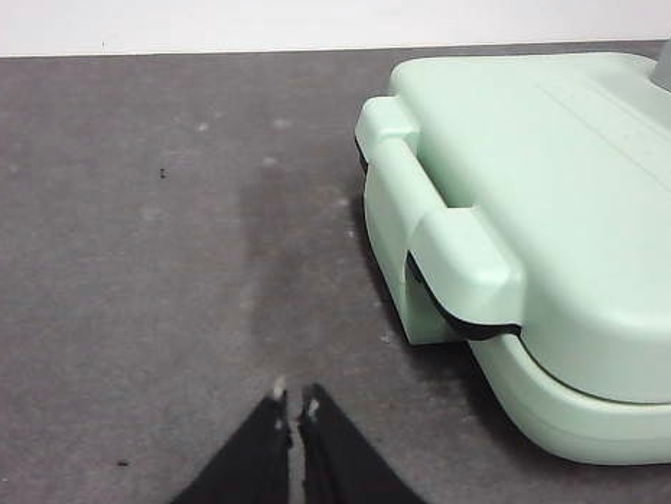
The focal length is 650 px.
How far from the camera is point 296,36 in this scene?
684mm

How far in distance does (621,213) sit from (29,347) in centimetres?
25.6

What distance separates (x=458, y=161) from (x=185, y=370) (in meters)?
0.152

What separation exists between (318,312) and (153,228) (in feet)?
0.405

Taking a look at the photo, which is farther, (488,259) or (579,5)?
(579,5)

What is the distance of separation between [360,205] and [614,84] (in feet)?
0.513

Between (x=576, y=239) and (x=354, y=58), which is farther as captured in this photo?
(x=354, y=58)

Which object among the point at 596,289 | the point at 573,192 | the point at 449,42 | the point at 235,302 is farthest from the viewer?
the point at 449,42

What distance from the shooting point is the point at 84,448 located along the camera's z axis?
9.86 inches

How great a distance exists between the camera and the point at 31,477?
238 mm

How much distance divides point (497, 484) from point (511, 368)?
0.047m

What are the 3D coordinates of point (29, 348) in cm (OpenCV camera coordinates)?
(-14.0, 4.4, 29.5)

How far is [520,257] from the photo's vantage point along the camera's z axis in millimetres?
232

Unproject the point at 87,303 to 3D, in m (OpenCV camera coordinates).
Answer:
(-0.125, 0.026, 0.324)

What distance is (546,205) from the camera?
0.250 m

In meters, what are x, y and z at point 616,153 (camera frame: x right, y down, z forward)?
(0.119, -0.042, 0.286)

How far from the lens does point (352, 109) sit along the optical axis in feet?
1.824

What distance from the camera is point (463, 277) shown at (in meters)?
0.230

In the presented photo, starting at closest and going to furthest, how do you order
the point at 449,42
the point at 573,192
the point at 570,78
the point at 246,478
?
the point at 246,478 → the point at 573,192 → the point at 570,78 → the point at 449,42

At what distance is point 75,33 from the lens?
2.098ft

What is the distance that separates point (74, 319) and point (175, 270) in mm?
60

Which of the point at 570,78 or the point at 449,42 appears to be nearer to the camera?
the point at 570,78

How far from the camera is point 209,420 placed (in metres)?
0.265
